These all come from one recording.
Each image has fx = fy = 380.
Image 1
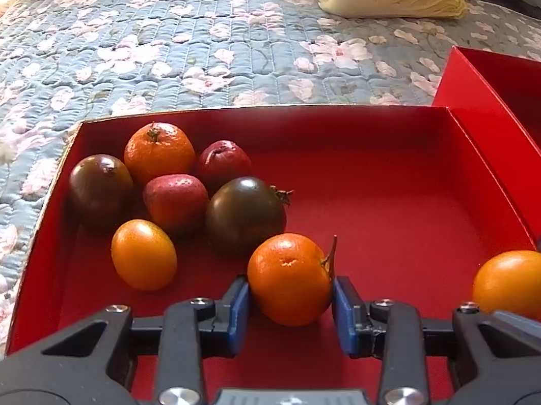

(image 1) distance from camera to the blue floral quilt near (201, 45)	0.336 m
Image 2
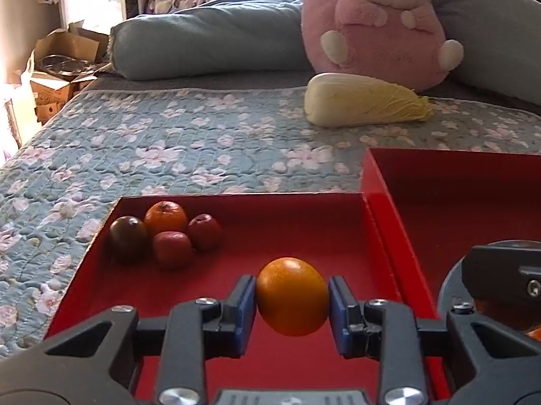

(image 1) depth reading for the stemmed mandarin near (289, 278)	0.137 m
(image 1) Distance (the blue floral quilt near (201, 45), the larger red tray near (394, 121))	0.206 m
